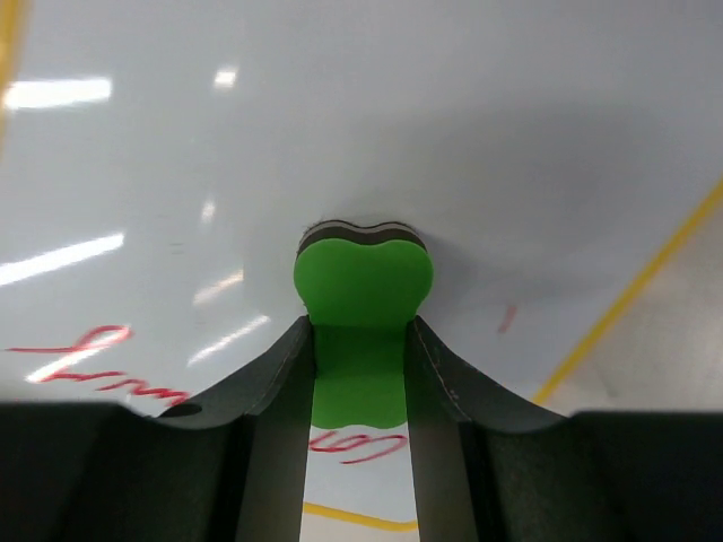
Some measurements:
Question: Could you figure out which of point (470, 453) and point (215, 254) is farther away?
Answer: point (215, 254)

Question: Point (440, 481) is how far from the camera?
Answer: 7.7 centimetres

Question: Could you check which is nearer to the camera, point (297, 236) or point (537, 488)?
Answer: point (537, 488)

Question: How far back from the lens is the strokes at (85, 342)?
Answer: 15.4 centimetres

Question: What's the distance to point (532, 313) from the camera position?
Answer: 16.1 centimetres

